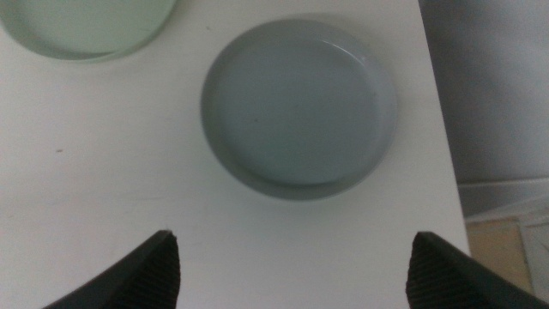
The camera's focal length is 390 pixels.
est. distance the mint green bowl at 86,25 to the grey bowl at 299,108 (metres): 0.242
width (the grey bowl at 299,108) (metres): 0.190
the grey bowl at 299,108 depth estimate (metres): 0.392
